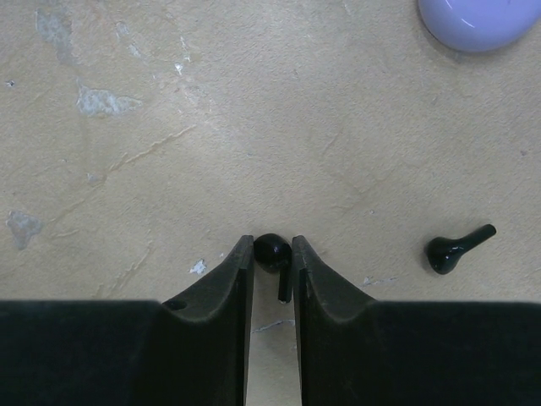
Input: I want to know how far the point at [122, 127] is from the camera.
(1) 14.9 cm (2) 23.2 cm
Output: (1) 14.9 cm
Input: Please tell me the depth of the point at [480, 166] as seen from the camera.
(1) 14.8 cm (2) 29.1 cm
Output: (1) 14.8 cm
Input: How far away from the viewer does the point at [270, 381] sit?
(1) 8.8 cm (2) 16.0 cm (3) 4.8 cm (4) 2.6 cm
Output: (2) 16.0 cm
Input: Could you estimate how far the point at [457, 197] is from the camera?
(1) 8.6 cm (2) 14.9 cm (3) 4.9 cm
Output: (2) 14.9 cm
